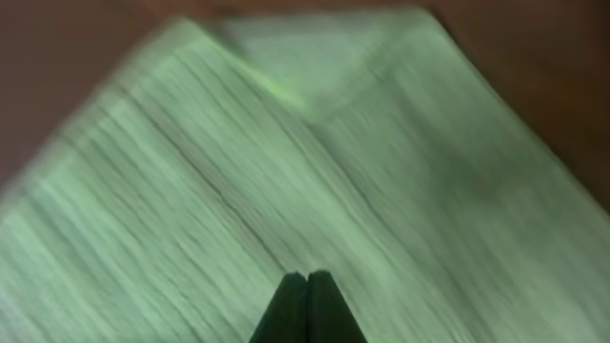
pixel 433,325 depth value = 187 millimetres
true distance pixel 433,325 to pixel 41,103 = 223 millimetres
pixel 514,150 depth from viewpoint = 184 millimetres
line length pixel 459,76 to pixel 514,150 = 40 millimetres
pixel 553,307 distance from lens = 180 millimetres
